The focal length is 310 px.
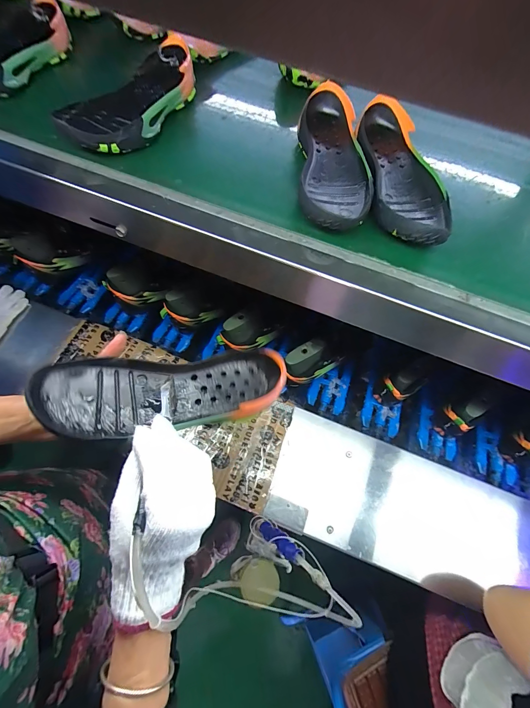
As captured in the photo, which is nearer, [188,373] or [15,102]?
[188,373]

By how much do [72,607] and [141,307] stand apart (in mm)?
614

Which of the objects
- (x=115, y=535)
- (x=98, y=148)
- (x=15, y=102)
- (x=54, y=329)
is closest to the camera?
(x=115, y=535)

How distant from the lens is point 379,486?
0.643 m

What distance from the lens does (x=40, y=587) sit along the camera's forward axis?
0.305 meters

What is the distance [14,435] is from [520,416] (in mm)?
960

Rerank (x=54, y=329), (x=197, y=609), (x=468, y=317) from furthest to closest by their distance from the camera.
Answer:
(x=197, y=609)
(x=54, y=329)
(x=468, y=317)

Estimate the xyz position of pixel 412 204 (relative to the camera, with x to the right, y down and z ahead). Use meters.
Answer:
(0.212, -0.215, 0.441)

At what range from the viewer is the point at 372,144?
0.486 meters

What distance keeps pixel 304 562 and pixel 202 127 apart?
2.308ft

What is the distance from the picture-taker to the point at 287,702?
100.8cm

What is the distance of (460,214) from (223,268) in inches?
14.45

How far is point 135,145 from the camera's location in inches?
18.29

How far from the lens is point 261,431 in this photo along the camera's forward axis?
674 mm

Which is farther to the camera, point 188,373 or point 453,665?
point 453,665

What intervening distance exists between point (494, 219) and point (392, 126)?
216 mm

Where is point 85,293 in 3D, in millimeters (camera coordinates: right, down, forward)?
(-489, -166, 837)

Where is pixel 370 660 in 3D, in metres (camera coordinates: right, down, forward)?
(0.245, 0.712, 0.713)

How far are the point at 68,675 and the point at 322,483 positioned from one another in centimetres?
46.5

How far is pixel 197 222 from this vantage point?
0.413 m

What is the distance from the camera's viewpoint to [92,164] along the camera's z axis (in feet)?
1.488

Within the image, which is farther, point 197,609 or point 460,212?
point 197,609

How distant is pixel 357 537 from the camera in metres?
0.598
